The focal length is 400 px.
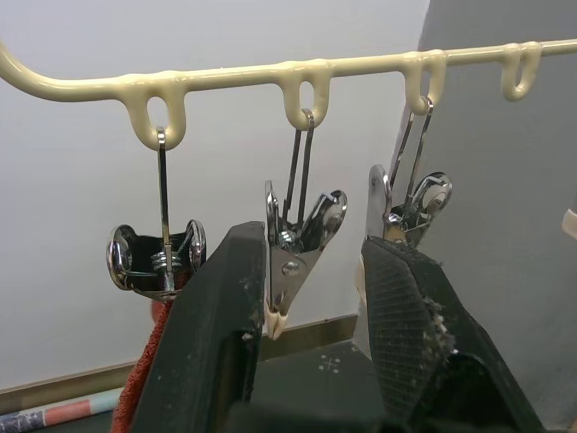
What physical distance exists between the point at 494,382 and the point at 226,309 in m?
0.044

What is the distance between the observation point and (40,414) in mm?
819

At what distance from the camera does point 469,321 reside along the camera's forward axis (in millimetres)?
67

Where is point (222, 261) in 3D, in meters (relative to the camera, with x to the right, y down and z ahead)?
(-0.013, 0.009, 0.077)

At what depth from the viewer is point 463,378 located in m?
0.062

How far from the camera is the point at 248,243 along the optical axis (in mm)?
83

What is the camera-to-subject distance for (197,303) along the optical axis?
0.223 ft

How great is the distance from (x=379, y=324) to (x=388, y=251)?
17 millimetres

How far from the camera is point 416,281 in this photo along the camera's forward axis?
74 mm

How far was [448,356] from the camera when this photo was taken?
0.062m

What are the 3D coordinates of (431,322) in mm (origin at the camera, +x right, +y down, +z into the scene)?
(24, 18, 67)

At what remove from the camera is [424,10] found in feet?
2.720

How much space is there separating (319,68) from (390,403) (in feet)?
0.407

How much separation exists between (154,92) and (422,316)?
107mm

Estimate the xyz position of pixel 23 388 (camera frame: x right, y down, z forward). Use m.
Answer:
(-0.558, 0.362, 0.806)

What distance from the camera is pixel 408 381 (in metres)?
0.070
